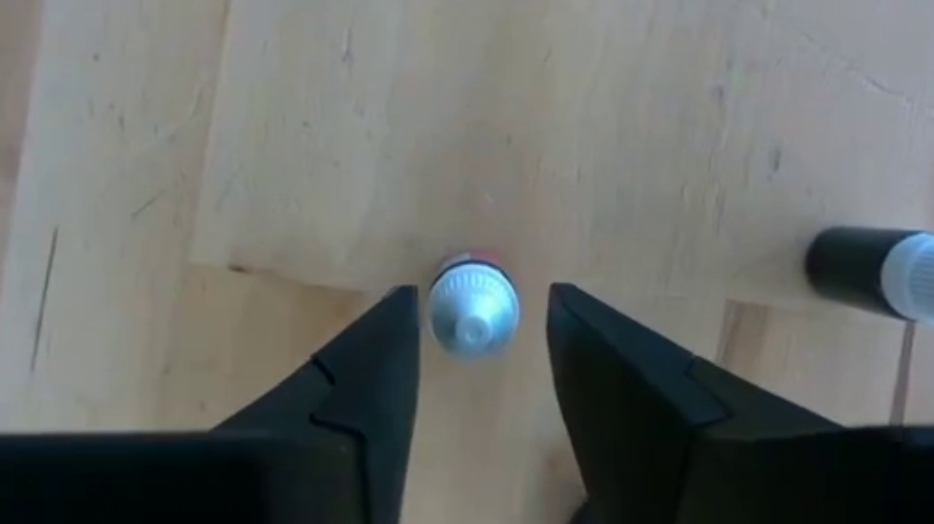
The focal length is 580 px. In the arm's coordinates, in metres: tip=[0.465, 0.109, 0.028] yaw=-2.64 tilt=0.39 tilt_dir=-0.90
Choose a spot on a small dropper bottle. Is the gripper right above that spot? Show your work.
Small dropper bottle: at (469, 306)
Where the gripper would land: (494, 316)
Gap right in the picture ≈ -0.004 m
Gap up in the picture ≈ 0.002 m
Picture right, in the arm's axes = (cos(yaw), sin(yaw)) = (cos(-2.64), sin(-2.64)) = (-0.877, -0.481)
Picture up, in the arm's axes = (-sin(yaw), cos(yaw)) = (0.481, -0.877)
Move = gap right × picture right + gap up × picture up = -0.004 × (-0.877, -0.481) + 0.002 × (0.481, -0.877) = (0.004, 0.000) m
Target = tip + move = (0.465, 0.109) + (0.004, 0.000) = (0.469, 0.109) m
Length of the move = √(0.004² + 0.000²) = 0.004 m
Lined up (within 0.02 m)? 0.004 < 0.02, so yes
